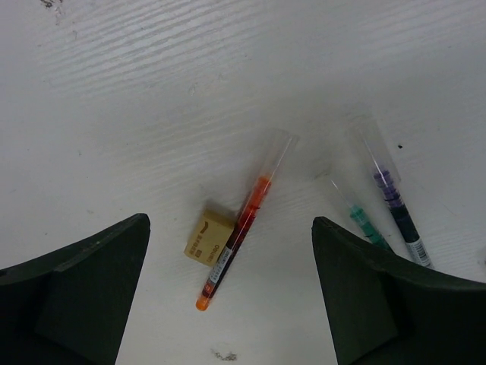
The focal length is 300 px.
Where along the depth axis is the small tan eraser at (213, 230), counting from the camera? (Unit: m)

0.187

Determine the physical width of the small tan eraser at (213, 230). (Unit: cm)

2.1

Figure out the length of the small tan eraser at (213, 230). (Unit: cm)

3.5

